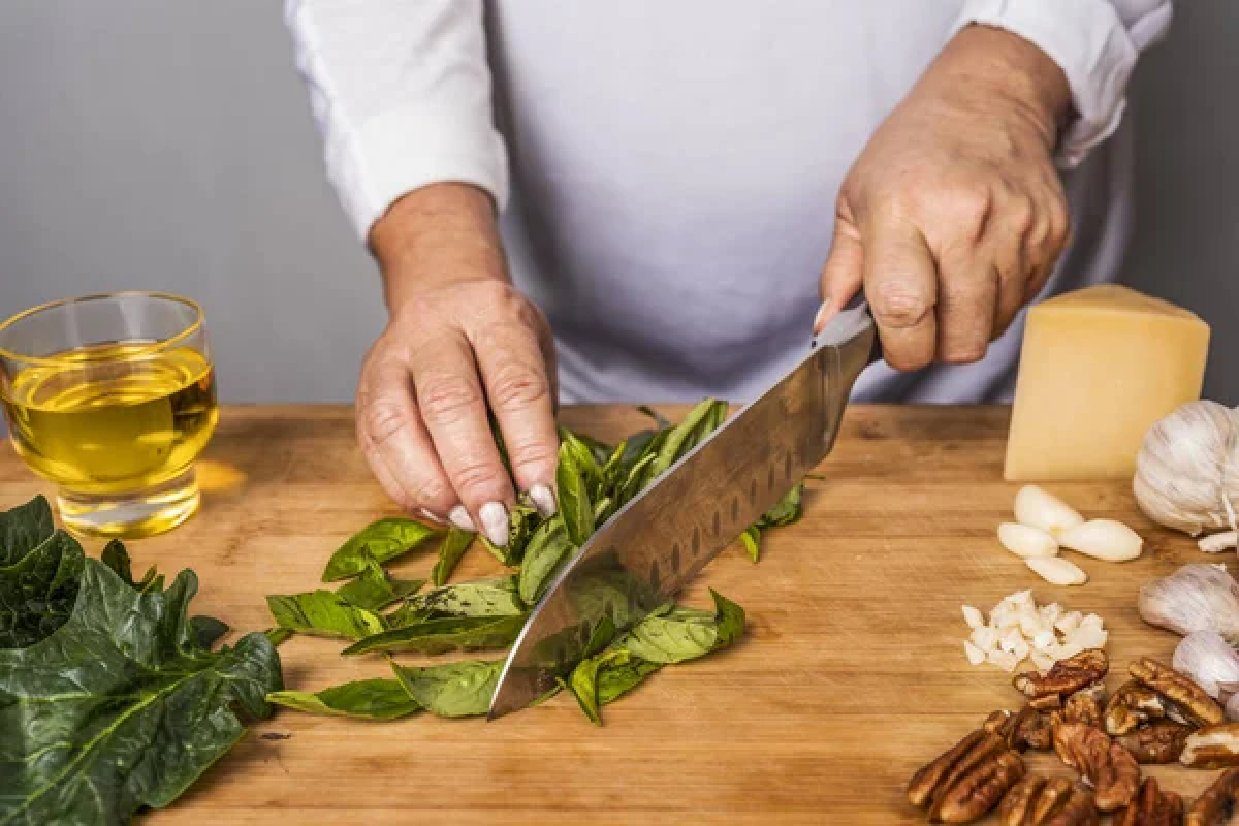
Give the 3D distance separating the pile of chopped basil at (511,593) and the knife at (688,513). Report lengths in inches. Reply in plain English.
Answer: Close to 3.0 in.
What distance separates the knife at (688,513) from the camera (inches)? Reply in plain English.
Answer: Close to 31.7 in.
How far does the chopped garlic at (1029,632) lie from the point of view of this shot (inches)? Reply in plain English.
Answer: It's 31.1 in away.
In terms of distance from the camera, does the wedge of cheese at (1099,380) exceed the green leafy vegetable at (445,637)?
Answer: yes
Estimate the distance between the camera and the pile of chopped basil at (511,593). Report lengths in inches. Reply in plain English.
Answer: Roughly 32.0 in from the viewpoint.
